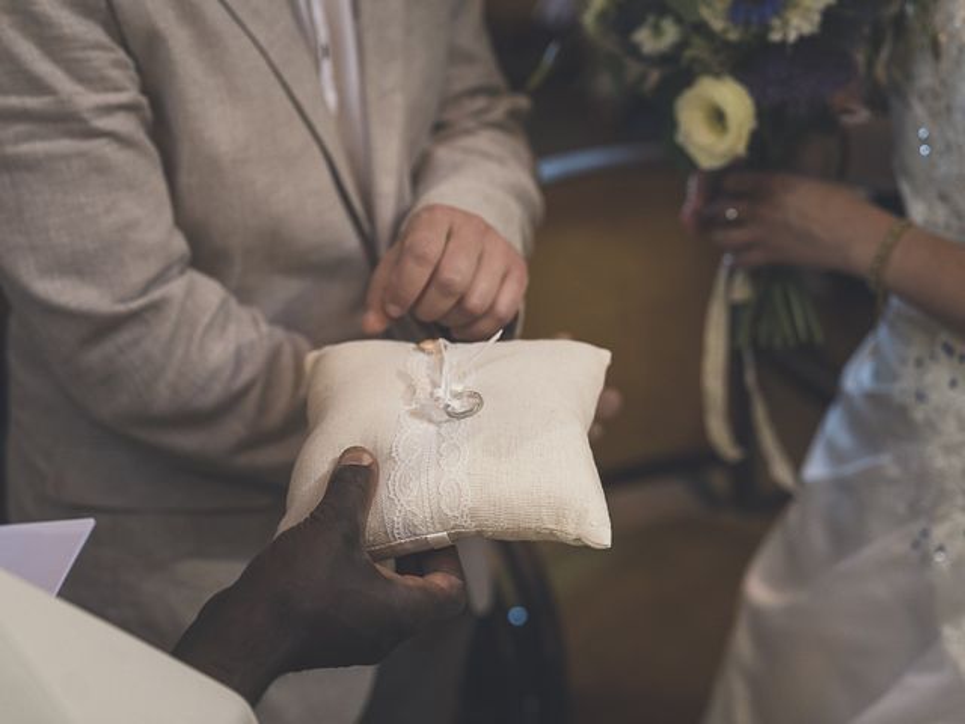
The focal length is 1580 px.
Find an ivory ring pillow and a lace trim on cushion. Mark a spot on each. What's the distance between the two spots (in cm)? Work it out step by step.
Ivory ring pillow: pixel (459, 439), depth ≈ 82.0 cm
Lace trim on cushion: pixel (427, 456), depth ≈ 81.6 cm
Offset in the image plane ≈ 1.8 cm
Depth offset = 82.0 − 81.6 = 0.4 cm
Total distance = √(offset in the image plane² + depth offset²) = √(1.8² + 0.4²) = 1.8 cm
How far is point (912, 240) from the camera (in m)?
1.081
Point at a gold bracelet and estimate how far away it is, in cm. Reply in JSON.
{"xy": [884, 260], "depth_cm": 109.3}
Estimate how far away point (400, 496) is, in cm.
80.6
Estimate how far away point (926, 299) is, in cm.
107.4
